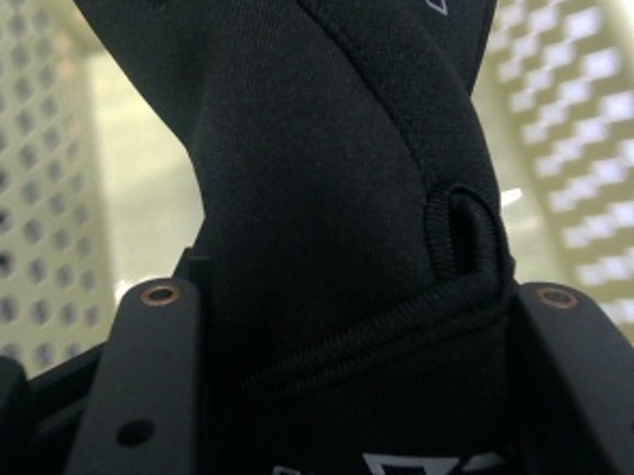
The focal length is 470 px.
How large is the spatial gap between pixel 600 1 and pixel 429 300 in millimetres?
130

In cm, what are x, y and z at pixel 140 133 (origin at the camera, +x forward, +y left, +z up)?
(21.8, 8.4, 4.9)

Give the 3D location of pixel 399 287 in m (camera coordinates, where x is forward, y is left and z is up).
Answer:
(0.070, -0.012, -0.008)

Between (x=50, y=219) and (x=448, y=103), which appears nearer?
(x=448, y=103)

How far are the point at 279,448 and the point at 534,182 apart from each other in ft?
0.545

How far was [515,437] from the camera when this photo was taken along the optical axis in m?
0.073

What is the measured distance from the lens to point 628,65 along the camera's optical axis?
0.138 meters

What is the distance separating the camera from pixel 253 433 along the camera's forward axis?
2.92 inches

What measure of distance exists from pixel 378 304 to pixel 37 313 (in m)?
0.137

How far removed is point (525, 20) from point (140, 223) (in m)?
0.180

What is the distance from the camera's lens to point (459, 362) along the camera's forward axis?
0.229ft

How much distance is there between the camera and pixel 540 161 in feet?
0.621

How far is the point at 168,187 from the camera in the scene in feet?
0.693

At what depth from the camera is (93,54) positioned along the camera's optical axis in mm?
230

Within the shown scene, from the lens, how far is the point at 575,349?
6.6 centimetres

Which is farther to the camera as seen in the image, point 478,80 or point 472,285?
point 478,80

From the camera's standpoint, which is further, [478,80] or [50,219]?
[478,80]

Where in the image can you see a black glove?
[330, 193]
